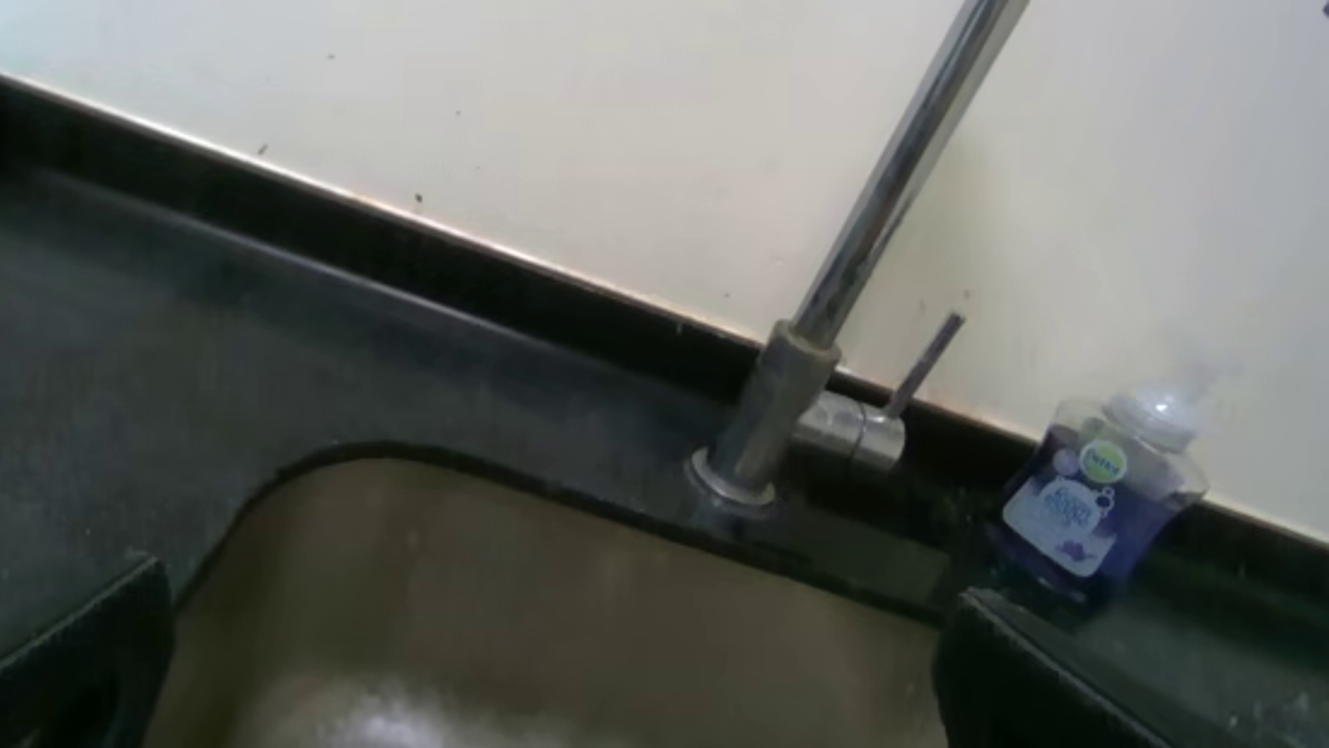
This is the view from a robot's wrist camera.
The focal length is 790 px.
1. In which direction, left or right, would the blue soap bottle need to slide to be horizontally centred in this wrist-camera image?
left
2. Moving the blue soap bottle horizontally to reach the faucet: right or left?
left
